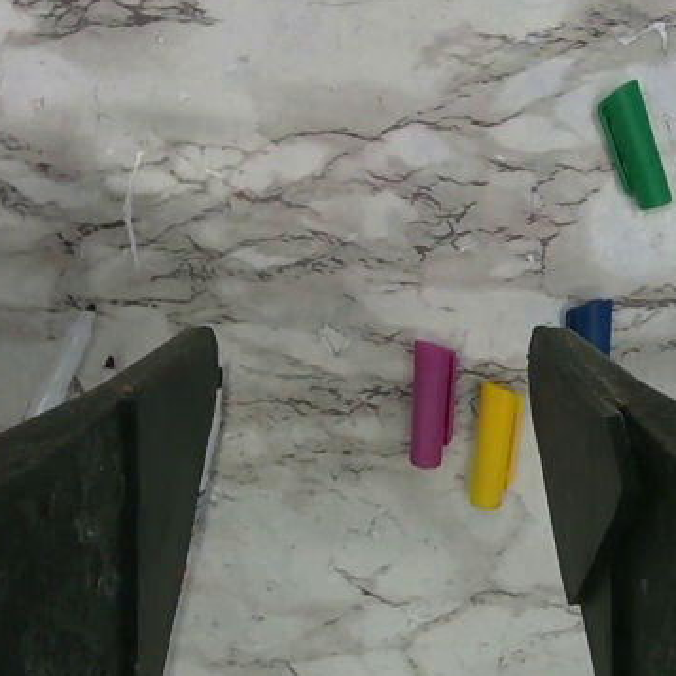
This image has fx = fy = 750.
Which side of the green cap located at (633, 144) is the inner side, facing the yellow cap located at (495, 444), in the image, left or right?
Answer:
Left.
After spinning the image half a turn, is the yellow cap located at (495, 444) on the right-hand side?
Answer:
No.
Imagine showing someone this image flipped left-to-right; which object would they see farther left, the purple cap located at (430, 402) or the green cap located at (633, 144)?
Answer:
The green cap.
With y measured upward from the image's bottom edge, is the y of the green cap located at (633, 144) less than the y of the purple cap located at (430, 402)?
Answer:
No.
